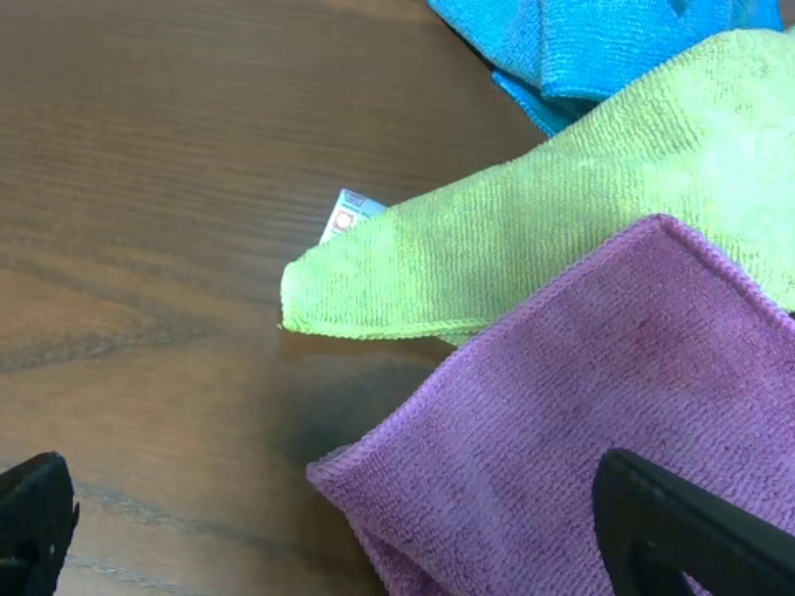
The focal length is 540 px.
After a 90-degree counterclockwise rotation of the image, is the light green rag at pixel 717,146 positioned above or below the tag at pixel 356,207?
above
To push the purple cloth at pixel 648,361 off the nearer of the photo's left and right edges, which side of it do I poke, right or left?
left
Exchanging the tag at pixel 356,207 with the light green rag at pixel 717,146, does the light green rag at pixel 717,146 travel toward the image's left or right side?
left
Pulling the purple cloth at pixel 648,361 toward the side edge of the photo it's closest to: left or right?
right
